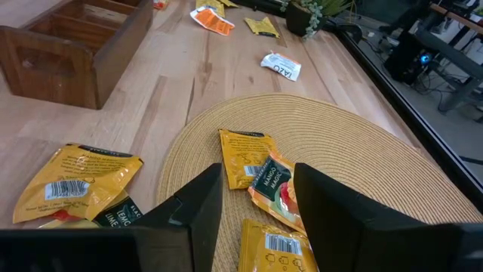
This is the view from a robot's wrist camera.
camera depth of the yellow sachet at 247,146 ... 0.25 m
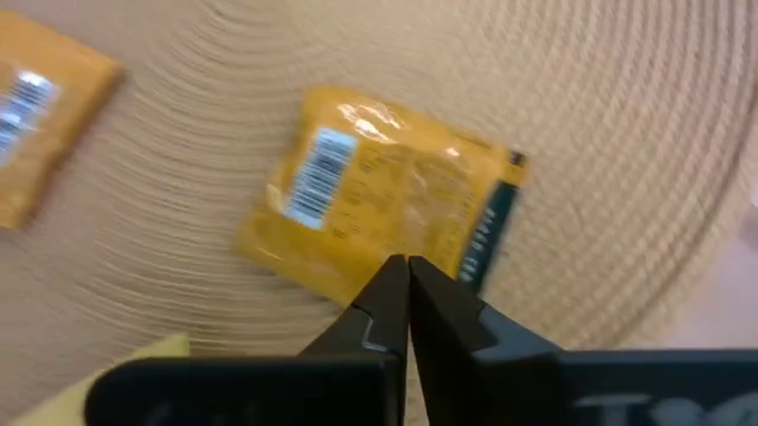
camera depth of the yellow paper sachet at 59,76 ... 0.13 m
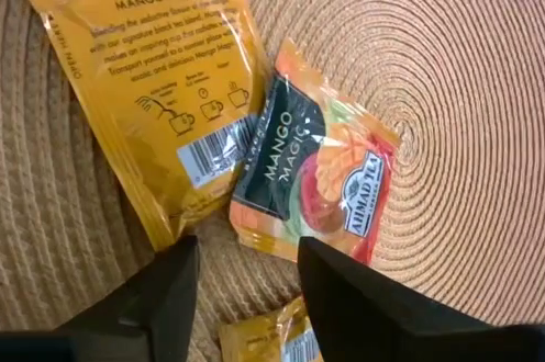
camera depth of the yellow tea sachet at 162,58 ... 0.09 m
